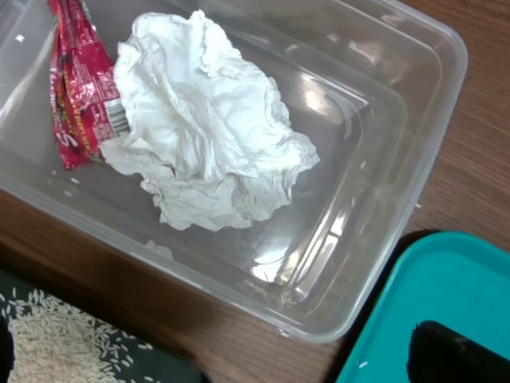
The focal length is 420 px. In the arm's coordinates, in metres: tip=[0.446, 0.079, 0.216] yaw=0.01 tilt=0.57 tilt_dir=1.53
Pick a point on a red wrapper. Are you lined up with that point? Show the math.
Red wrapper: pixel (86, 106)
Spot straight below the gripper: (199, 270)
Offset right in the image: about -0.082 m
Offset up in the image: about 0.115 m
Image right, in the arm's axes = (cos(yaw), sin(yaw)) = (cos(0.01), sin(0.01)) = (1.000, 0.010)
Image up, in the arm's axes = (-sin(yaw), cos(yaw)) = (-0.010, 1.000)
Move = offset right * image right + offset up * image up = -0.082 * (1.000, 0.010) + 0.115 * (-0.010, 1.000) = (-0.083, 0.114) m
New position = tip + move = (0.446, 0.079) + (-0.083, 0.114) = (0.363, 0.193) m
Length of the move = sqrt((-0.083)^2 + 0.114^2) = 0.141 m
Lined up (within 0.02 m)? 0.141 >= 0.02, so no
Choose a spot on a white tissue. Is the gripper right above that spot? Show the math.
White tissue: pixel (215, 149)
Spot straight below the gripper: (199, 270)
Offset right in the image: about 0.009 m
Offset up in the image: about 0.084 m
Image right, in the arm's axes = (cos(yaw), sin(yaw)) = (cos(0.01), sin(0.01)) = (1.000, 0.010)
Image up, in the arm's axes = (-sin(yaw), cos(yaw)) = (-0.010, 1.000)
Move = offset right * image right + offset up * image up = 0.009 * (1.000, 0.010) + 0.084 * (-0.010, 1.000) = (0.008, 0.084) m
New position = tip + move = (0.446, 0.079) + (0.008, 0.084) = (0.454, 0.163) m
Length of the move = sqrt(0.008^2 + 0.084^2) = 0.084 m
Lined up (within 0.02 m)? 0.084 >= 0.02, so no
